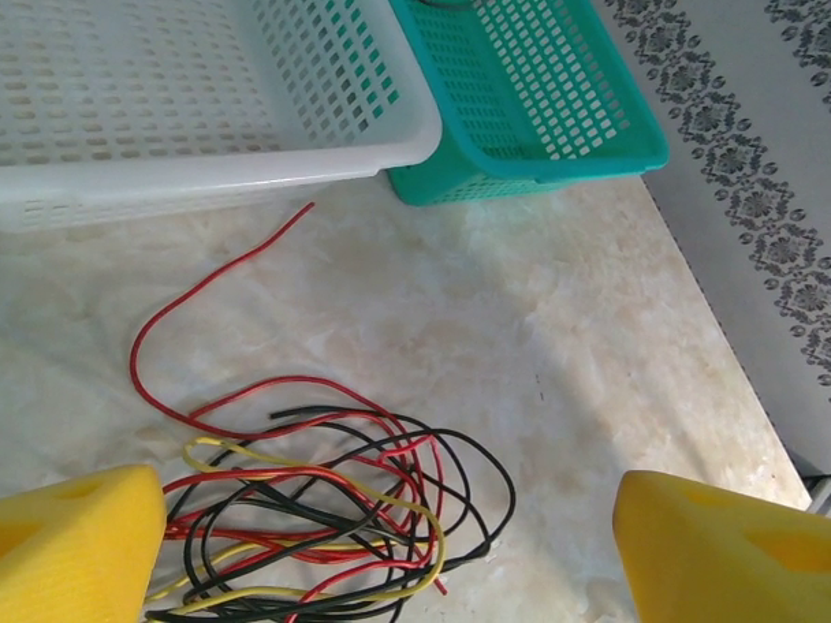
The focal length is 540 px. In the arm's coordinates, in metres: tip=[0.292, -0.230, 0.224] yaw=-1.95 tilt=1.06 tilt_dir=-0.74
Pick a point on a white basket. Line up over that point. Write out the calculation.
White basket: pixel (125, 90)
Spot straight below the gripper: (153, 553)
Gap right in the picture ≈ -0.071 m
Gap up in the picture ≈ 0.254 m
Picture right, in the arm's axes = (cos(yaw), sin(yaw)) = (cos(-1.95), sin(-1.95)) = (-0.370, -0.929)
Picture up, in the arm's axes = (-sin(yaw), cos(yaw)) = (0.929, -0.370)
Move = gap right × picture right + gap up × picture up = -0.071 × (-0.370, -0.929) + 0.254 × (0.929, -0.370) = (0.262, -0.028) m
New position = tip + move = (0.292, -0.230) + (0.262, -0.028) = (0.554, -0.258) m
Length of the move = √(0.262² + (-0.028)²) = 0.263 m
Lined up to begin with (within 0.02 m)? 0.263 ≥ 0.02, so no
